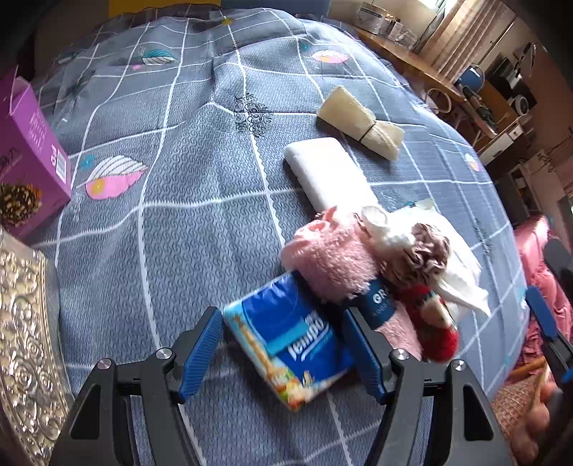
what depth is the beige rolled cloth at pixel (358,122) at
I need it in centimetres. 21.0
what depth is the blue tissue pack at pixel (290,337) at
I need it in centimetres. 11.8
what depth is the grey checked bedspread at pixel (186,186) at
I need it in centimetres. 16.0
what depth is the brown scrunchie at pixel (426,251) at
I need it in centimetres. 11.1
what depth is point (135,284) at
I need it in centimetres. 12.9
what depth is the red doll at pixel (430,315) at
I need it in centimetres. 13.5
